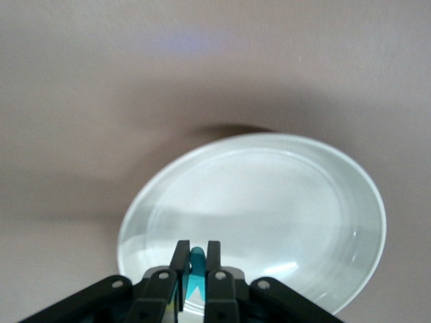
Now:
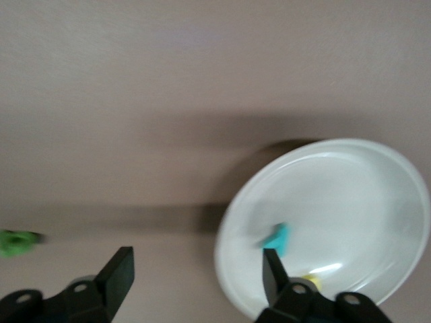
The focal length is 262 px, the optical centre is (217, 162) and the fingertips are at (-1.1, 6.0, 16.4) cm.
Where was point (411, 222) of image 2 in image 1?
[363, 250]
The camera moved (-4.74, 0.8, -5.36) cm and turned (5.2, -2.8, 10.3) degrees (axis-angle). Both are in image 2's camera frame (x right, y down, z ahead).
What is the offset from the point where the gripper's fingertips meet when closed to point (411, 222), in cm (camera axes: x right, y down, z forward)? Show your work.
Match in image 1: (363, 250)
Lens distortion: small
With the camera's turn undone = (363, 250) rotated by (-5.2, 2.8, -10.3) degrees = (402, 250)
Shift in y = 250 - 222 = 28 px
Pixels from centre = 250 - 162 = 88 px
Depth = (focal length × move down - pixels from centre × move ahead) / shift = (262 × 0.8 - 88 × (-5.36)) / 28 = (209.6 - (-471.68)) / 28 = 681.28 / 28 = 24.3 cm
Right of the camera ≈ 18.3 cm
Down from the camera ≈ 5.7 cm
Offset = (right, down, depth) - fingertips = (18.3, 5.7, 24.3) - (-1.1, 6.0, 16.4) = (19.4, -0.3, 7.9) cm
Would the fingertips close on that exact spot? no
